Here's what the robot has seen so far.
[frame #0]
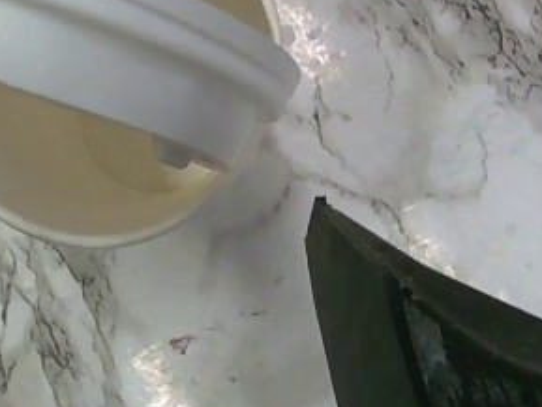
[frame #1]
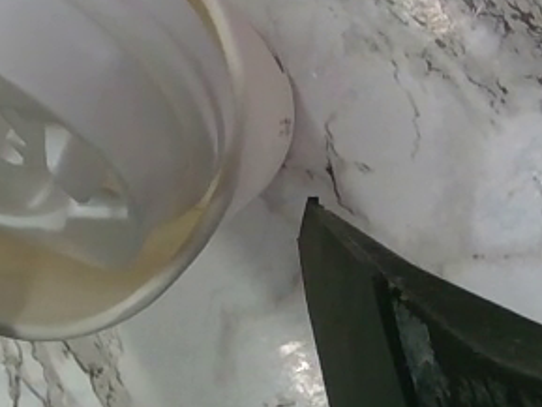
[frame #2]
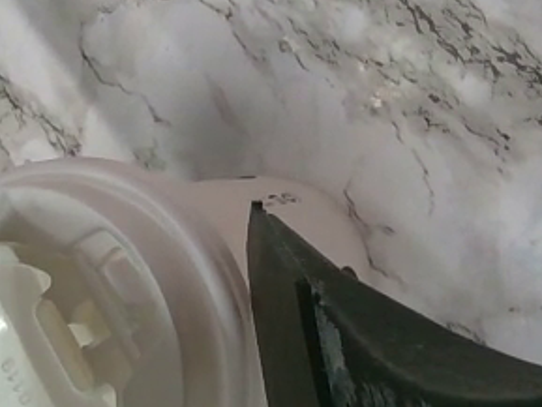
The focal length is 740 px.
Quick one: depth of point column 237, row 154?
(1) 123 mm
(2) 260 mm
2
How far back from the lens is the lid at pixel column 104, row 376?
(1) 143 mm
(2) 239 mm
1
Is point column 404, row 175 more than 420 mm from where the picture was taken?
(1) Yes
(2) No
2
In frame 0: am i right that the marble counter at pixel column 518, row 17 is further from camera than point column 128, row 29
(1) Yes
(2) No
1
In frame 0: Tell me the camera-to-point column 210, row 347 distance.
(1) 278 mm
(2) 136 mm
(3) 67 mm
1
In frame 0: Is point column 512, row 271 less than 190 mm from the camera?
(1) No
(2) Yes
1
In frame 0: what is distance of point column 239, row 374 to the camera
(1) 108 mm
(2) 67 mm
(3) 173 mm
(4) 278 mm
4
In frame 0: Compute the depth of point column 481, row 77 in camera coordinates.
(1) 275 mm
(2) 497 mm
1
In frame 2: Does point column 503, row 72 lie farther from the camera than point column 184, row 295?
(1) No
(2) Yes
2
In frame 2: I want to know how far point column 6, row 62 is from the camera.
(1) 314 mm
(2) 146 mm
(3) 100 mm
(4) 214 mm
1
